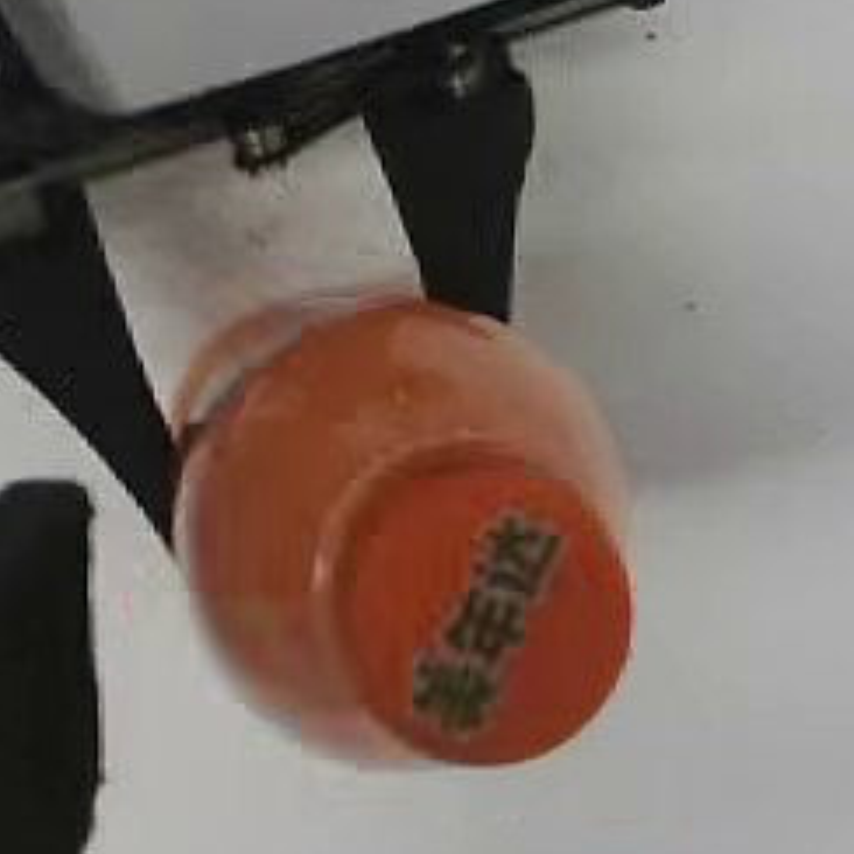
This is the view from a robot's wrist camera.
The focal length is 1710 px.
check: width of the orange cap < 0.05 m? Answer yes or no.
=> yes
